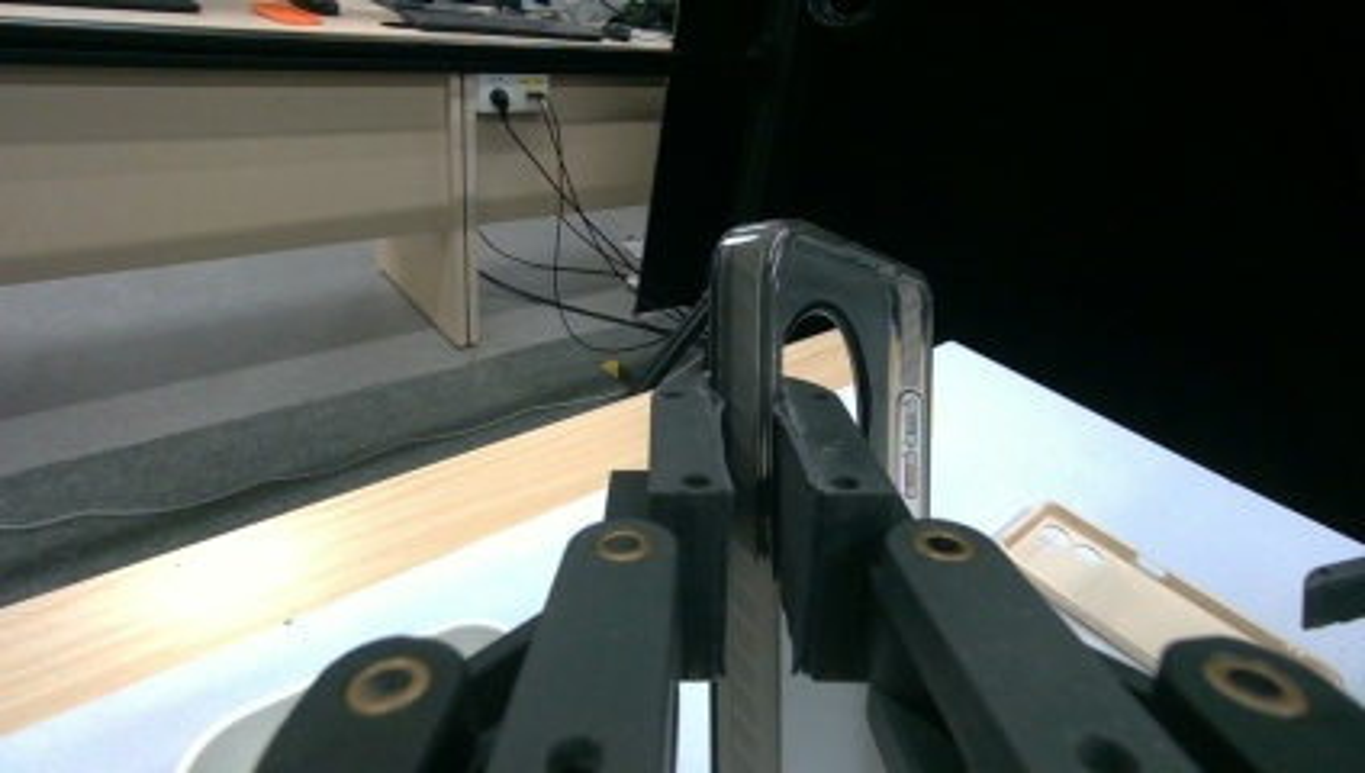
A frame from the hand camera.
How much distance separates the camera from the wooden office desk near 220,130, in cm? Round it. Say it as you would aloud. One hundred twenty-seven centimetres.
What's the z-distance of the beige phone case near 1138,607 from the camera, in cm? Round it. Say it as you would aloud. Forty centimetres.
